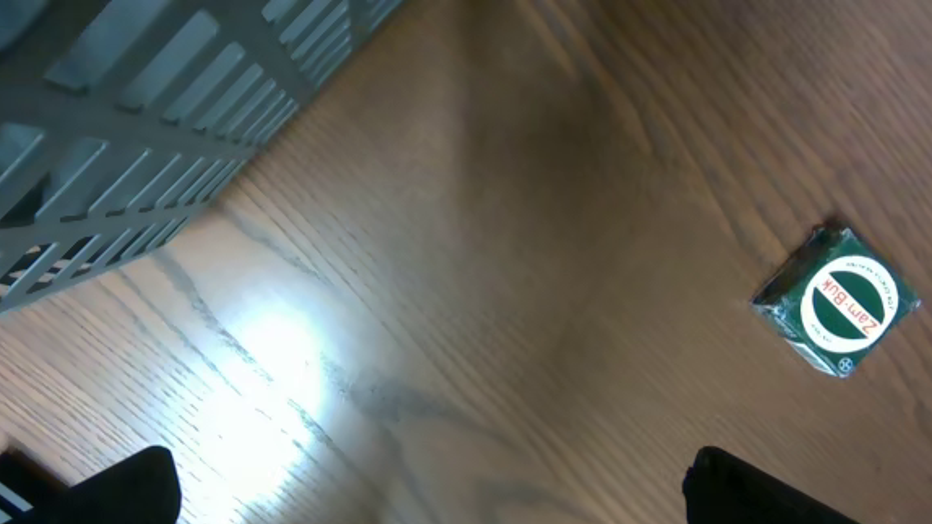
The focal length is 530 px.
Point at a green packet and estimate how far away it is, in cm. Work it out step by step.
Location: (837, 299)
Opposite edges: (789, 256), (878, 342)
Span in the image = √((878 − 789)² + (342 − 256)²) = 124 px
Real span ≈ 6.9 cm
Depth = focal length × real span ÷ span in the image = 530 × 6.9 ÷ 124 = 29.5 cm
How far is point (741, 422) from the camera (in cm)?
33.2
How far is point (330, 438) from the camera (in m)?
0.322
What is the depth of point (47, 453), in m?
0.316
